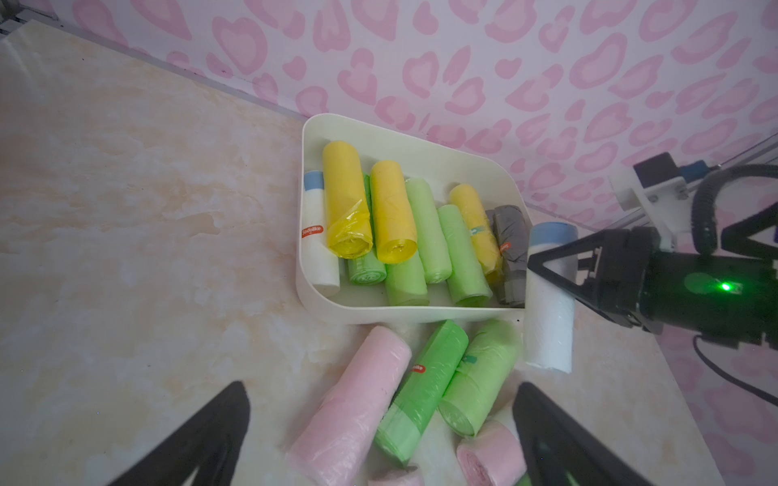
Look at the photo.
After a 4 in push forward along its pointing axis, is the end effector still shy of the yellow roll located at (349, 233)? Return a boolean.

true

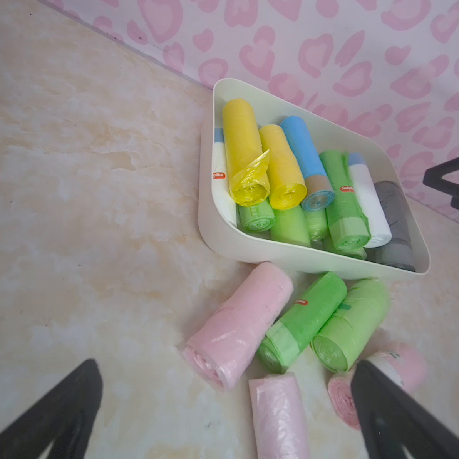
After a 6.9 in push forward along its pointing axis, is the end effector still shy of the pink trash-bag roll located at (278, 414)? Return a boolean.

false

